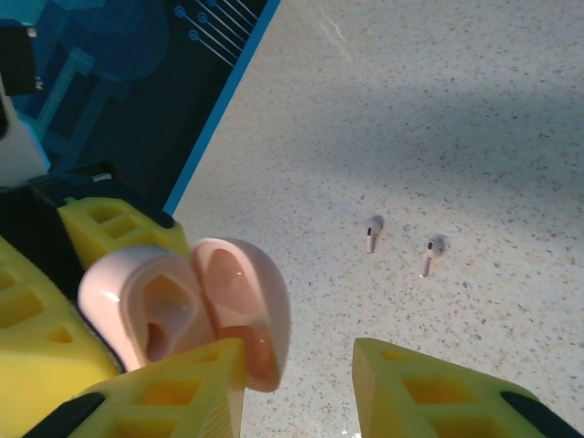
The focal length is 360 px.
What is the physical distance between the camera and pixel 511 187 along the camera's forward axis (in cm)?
27.2

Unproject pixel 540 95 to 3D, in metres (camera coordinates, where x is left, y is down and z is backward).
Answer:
(-0.197, -0.101, -0.281)

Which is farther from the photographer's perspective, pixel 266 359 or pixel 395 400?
pixel 266 359

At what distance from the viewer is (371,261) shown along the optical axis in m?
0.33

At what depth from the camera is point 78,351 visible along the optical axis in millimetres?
79

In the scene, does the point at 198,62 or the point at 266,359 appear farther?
the point at 198,62

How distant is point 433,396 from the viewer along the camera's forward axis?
7.2 centimetres

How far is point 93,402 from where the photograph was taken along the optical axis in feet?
0.20

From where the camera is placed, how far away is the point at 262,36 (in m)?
0.69

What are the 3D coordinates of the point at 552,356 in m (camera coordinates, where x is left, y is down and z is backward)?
(-0.162, 0.083, -0.221)

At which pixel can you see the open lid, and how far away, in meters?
(242,302), 0.093 meters

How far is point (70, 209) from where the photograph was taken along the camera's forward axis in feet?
0.39

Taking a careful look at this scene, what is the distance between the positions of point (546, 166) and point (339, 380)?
237 millimetres

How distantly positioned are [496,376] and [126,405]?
9.89 inches

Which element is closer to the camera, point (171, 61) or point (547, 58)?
point (547, 58)

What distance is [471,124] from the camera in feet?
1.03

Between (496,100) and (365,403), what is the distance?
0.31 m

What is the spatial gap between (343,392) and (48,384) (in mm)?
271
